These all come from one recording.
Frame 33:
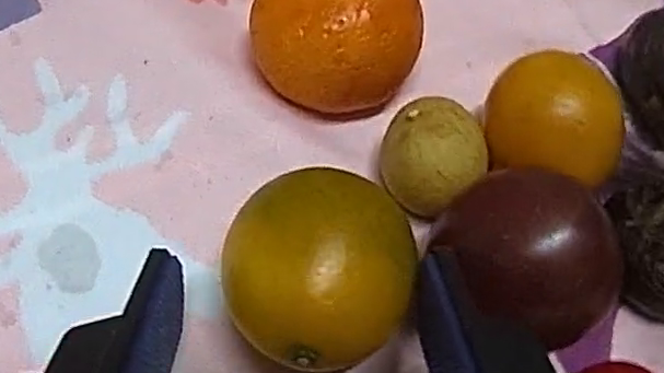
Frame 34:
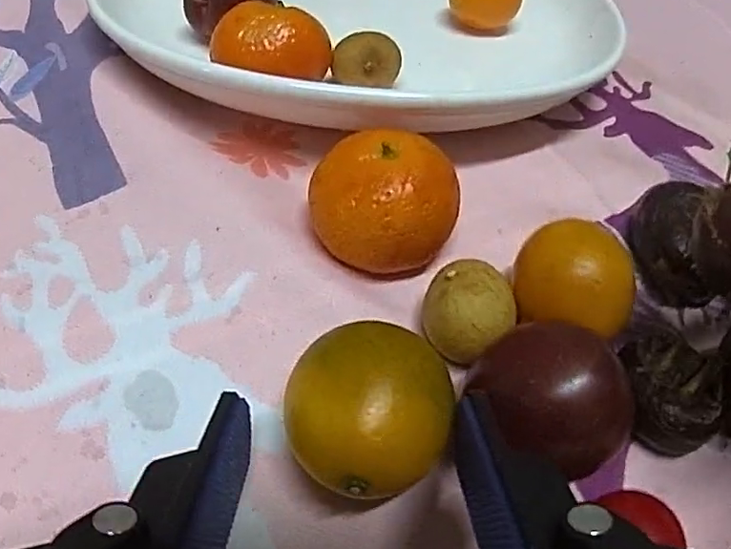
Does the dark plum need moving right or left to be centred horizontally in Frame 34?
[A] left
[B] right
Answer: A
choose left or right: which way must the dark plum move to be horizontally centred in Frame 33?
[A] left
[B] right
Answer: A
